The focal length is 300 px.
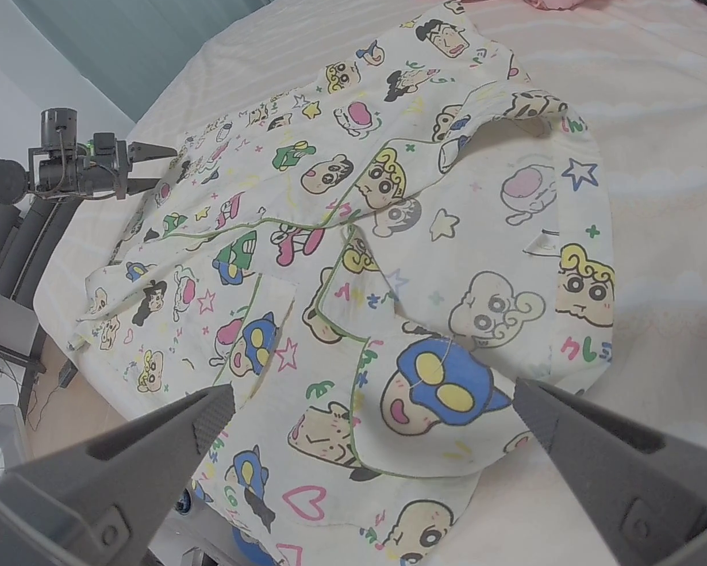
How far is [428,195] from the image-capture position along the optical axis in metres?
0.197

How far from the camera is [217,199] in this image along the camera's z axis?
1.053ft

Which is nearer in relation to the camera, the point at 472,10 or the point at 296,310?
the point at 296,310

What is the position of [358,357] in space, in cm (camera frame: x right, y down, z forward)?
(0.3, 4.1, 16.5)

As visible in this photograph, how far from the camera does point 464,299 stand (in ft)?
0.517

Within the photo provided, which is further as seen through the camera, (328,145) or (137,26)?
(137,26)

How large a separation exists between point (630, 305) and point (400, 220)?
0.150m

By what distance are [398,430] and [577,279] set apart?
0.118 meters

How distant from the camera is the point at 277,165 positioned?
28.4 centimetres

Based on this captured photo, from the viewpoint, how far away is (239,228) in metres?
0.262

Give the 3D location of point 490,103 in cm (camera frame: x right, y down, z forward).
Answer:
(9.7, -12.3, 17.2)

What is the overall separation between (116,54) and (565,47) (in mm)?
2401

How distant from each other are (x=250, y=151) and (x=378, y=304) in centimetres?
25.6

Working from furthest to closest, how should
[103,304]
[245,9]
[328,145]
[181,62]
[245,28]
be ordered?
[181,62] > [245,9] > [245,28] > [103,304] > [328,145]

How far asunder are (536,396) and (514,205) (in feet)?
0.416

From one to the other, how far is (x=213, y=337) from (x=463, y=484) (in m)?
0.204

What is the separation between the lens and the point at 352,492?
13.6 centimetres

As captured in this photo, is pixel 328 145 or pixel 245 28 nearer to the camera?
pixel 328 145

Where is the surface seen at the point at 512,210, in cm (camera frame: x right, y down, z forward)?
(9.8, -4.2, 16.4)

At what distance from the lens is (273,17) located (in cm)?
72.7

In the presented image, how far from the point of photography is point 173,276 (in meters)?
0.294

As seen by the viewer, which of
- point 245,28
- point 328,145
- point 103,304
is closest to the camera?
point 328,145

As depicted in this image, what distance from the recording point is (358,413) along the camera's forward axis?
0.142 m
